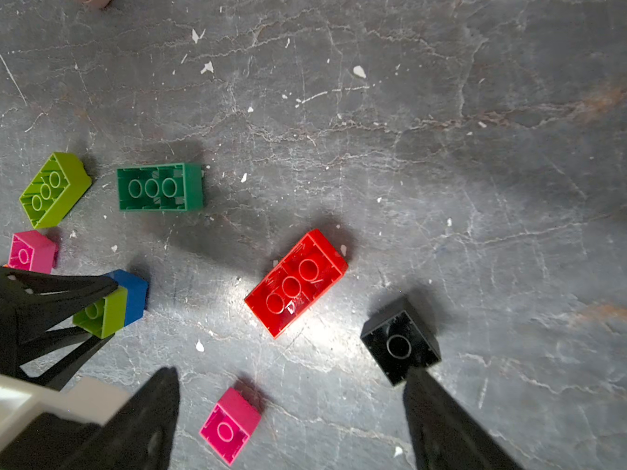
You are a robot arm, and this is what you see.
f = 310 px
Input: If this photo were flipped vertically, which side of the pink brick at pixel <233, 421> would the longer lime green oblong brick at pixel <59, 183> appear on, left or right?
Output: Left
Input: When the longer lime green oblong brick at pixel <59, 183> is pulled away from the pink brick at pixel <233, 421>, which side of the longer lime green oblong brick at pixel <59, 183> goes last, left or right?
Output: Right
